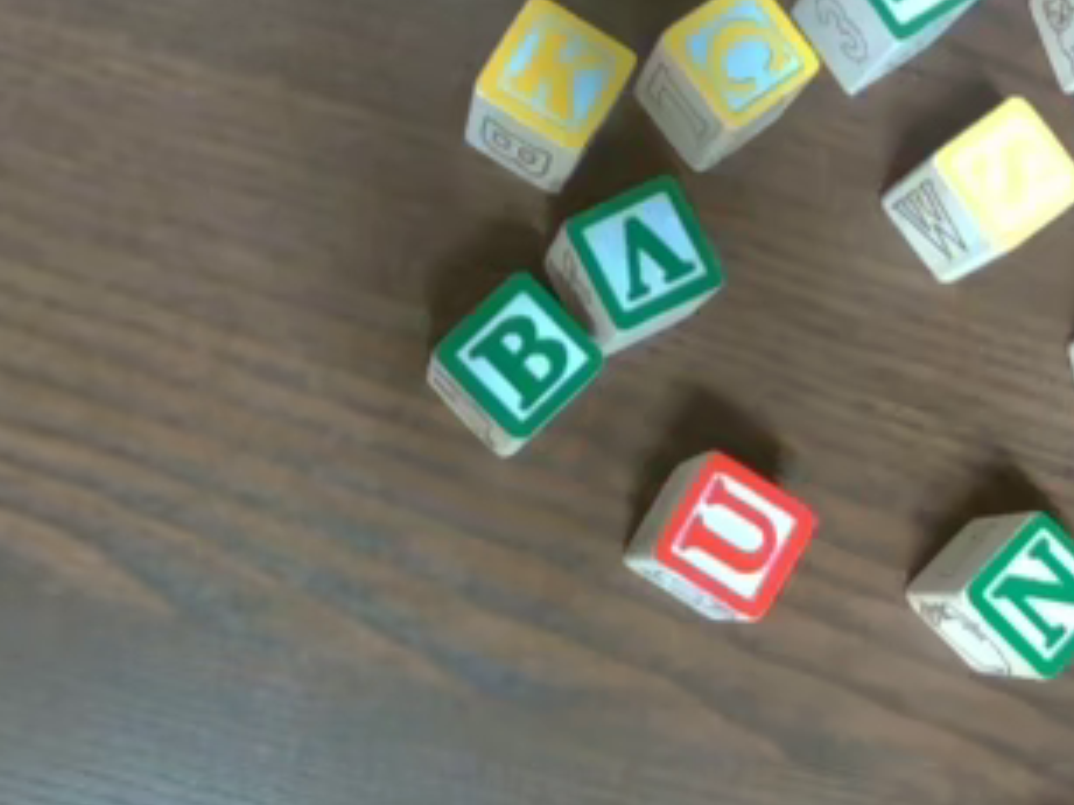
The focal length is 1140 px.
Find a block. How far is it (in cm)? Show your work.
Location: (554, 75)
Endpoints: (492, 62), (599, 128)
Apparent span = √((599 − 492)² + (128 − 62)²) = 126 px
Actual span ≈ 3.0 cm
Distance from the camera = focal length × actual span ÷ apparent span = 1140 × 3.0 ÷ 126 = 27.1 cm
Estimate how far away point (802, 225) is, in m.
0.305
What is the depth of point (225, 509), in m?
0.289
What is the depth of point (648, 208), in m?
0.271
